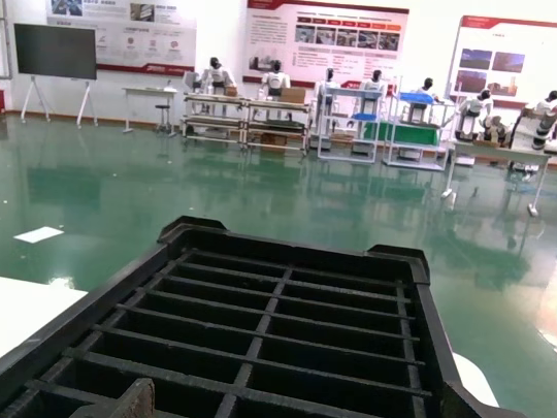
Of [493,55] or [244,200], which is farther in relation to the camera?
[493,55]

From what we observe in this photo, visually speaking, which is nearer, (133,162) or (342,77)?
(133,162)

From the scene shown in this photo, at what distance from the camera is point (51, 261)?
89.86 inches

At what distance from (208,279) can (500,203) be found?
186.12 inches

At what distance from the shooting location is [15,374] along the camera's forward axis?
0.281m

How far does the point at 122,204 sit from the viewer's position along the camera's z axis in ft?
10.907

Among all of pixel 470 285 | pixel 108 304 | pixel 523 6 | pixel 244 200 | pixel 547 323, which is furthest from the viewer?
pixel 523 6

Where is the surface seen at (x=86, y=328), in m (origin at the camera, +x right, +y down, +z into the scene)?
(-0.174, 0.108, 0.358)

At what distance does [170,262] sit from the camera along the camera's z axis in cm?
51.1

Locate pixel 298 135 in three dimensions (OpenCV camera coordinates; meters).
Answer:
(0.289, -1.058, 5.890)

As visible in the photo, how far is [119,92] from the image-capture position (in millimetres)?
6621

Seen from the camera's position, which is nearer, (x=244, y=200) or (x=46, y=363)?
(x=46, y=363)

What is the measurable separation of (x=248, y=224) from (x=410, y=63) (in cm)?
431.6

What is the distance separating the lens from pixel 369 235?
10.214ft

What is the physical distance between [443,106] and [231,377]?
6.061 m

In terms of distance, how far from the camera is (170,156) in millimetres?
5205

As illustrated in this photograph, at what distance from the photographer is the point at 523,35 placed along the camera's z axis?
18.771ft

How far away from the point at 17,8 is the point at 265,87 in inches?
166.49

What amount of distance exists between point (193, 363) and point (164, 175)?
163.02 inches

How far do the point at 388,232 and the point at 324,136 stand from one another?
290.6 centimetres

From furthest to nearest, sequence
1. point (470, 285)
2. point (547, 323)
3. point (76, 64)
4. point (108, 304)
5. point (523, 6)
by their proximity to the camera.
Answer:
point (76, 64) → point (523, 6) → point (470, 285) → point (547, 323) → point (108, 304)

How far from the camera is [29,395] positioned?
0.930ft

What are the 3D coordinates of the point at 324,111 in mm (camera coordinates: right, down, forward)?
(647, -1370, 5759)
